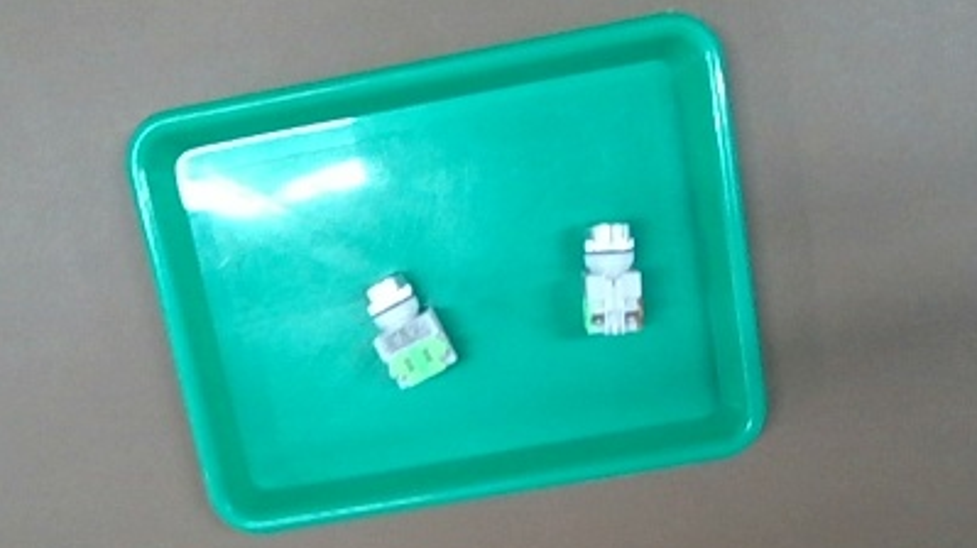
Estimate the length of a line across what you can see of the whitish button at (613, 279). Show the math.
True size: about 6.1 cm
Endpoints: (613, 223), (613, 333)
Apparent size = 333 - 223 = 110 px
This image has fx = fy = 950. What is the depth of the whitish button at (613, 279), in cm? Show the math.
Depth = focal length * true size / apparent size = 950 * 6.1 / 110 = 52.7 cm
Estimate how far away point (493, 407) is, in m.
0.583
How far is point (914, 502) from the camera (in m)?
0.592
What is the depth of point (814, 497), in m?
0.592
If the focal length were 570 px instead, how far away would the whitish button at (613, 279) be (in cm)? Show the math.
Depth = focal length * true size / apparent size = 570 * 6.1 / 110 = 31.6 cm
